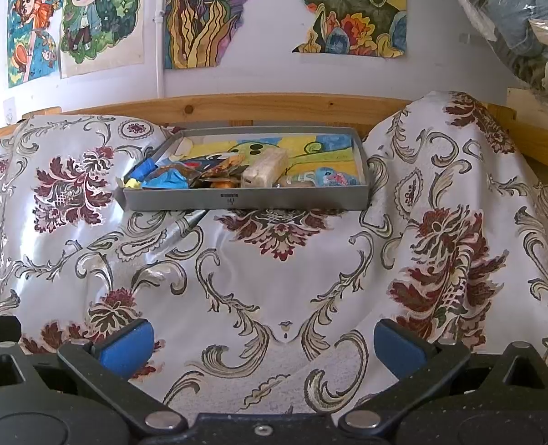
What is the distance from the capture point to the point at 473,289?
249 mm

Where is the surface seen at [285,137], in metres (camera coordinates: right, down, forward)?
(0.022, -0.167, 0.654)

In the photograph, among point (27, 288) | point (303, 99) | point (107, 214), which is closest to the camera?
point (27, 288)

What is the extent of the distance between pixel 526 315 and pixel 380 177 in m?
0.296

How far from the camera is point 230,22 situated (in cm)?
64.4

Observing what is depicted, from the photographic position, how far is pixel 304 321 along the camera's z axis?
332 millimetres

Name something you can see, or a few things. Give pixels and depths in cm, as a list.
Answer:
- snacks (187, 179): 49.6 cm
- pale wrapped bar (266, 167): 46.5 cm
- cloth (260, 271): 37.9 cm

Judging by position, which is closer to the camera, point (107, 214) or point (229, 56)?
point (107, 214)

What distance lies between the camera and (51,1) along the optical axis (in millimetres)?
639

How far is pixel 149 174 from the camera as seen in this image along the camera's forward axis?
49.5 cm

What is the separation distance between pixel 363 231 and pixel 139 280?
0.271 m

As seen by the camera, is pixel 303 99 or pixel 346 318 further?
pixel 303 99

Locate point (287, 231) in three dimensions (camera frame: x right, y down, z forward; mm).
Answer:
(16, 11, 407)

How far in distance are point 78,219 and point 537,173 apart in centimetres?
73.7

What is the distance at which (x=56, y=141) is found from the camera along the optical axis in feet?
1.713

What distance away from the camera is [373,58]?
639 millimetres

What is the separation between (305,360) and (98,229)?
1.184ft

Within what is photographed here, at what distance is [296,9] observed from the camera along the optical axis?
61.8 centimetres
